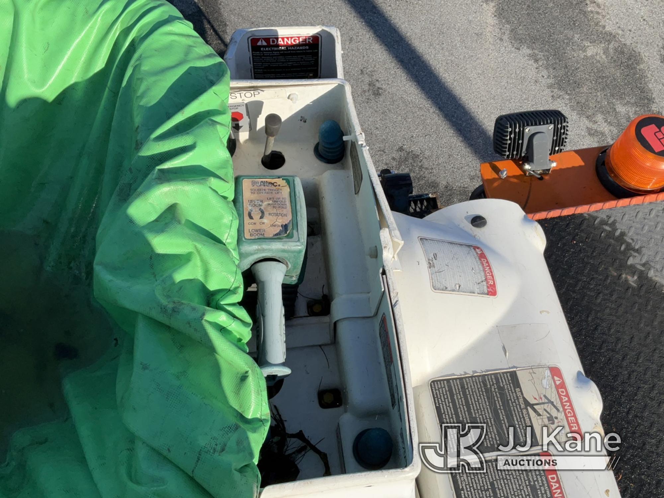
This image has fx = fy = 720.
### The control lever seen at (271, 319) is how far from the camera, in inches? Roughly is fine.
approximately 37 in

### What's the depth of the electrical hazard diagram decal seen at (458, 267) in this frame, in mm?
approximately 1040 mm

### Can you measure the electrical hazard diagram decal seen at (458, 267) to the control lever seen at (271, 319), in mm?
approximately 290 mm

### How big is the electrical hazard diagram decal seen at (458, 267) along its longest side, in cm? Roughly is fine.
approximately 13 cm

